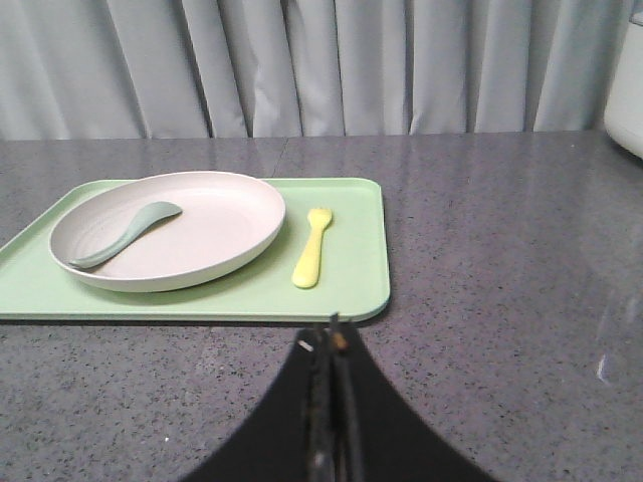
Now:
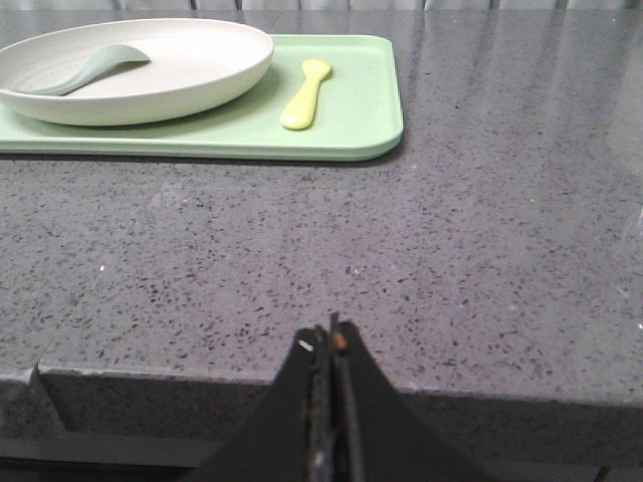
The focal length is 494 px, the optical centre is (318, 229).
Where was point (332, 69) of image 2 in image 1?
[332, 217]
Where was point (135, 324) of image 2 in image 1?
out of view
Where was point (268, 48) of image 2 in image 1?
[282, 209]
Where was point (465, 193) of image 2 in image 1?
[439, 355]
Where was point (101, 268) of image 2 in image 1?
[165, 439]
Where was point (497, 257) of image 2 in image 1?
[461, 423]
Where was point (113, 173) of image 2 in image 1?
[162, 338]
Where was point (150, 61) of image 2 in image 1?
[182, 212]
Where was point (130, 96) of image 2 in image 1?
[175, 274]
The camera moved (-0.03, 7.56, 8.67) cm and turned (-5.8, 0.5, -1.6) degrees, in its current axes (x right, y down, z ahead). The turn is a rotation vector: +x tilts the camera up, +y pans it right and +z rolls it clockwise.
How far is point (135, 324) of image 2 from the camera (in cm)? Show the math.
Same point in image 1: out of view, so can't triangulate
Depth by eye ≈ 19.4 cm
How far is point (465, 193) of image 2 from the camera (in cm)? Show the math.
Same point in image 1: (439, 355)
Lens distortion: small
Without the rotation = (439, 355) rotated by (5.8, -0.5, 1.6) degrees = (429, 306)
Disparity in y = 306 - 193 = 113 px
Pixels from centre = 306 - 229 = 77 px
Depth = (focal length × move down - pixels from centre × move ahead) / disparity = (494 × 7.56 - 77 × 8.67) / 113 = (3734.64 - 667.59) / 113 = 3067.05 / 113 = 27.1 cm
